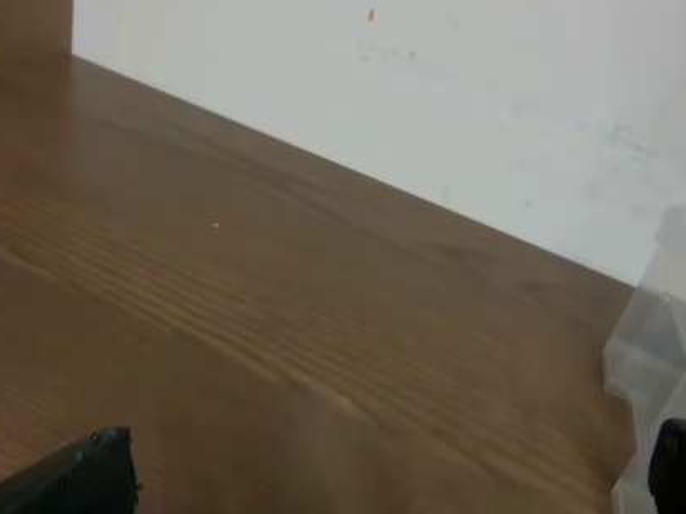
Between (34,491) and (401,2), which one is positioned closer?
(34,491)

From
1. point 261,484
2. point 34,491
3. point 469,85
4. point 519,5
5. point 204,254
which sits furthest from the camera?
point 469,85

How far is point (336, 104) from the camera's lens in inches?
24.12

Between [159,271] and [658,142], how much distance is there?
1.569ft

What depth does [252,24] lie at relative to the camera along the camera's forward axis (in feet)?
1.99

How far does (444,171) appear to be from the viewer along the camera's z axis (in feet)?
1.98

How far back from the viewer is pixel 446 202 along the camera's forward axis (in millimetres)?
620

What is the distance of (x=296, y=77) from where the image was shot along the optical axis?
24.21 inches

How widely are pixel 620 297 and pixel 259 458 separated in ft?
1.44

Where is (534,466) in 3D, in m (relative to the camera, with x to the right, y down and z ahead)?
(0.120, 0.131, 0.328)

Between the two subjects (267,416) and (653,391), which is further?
(653,391)

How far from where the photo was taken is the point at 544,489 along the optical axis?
315 millimetres

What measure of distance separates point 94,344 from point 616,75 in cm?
50.2

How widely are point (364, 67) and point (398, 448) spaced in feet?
1.37

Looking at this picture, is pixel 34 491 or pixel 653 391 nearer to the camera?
pixel 34 491

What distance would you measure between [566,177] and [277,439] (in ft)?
1.39

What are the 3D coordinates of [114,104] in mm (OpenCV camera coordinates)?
(-248, -166, 608)

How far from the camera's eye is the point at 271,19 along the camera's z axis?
0.60 metres

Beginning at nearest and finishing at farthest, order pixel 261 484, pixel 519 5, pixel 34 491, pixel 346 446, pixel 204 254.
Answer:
pixel 34 491
pixel 261 484
pixel 346 446
pixel 204 254
pixel 519 5

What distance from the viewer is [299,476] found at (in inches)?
11.11

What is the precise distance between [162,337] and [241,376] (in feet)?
0.18

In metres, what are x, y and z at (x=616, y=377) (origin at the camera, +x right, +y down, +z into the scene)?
(0.216, 0.095, 0.410)

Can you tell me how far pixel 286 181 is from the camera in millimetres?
565
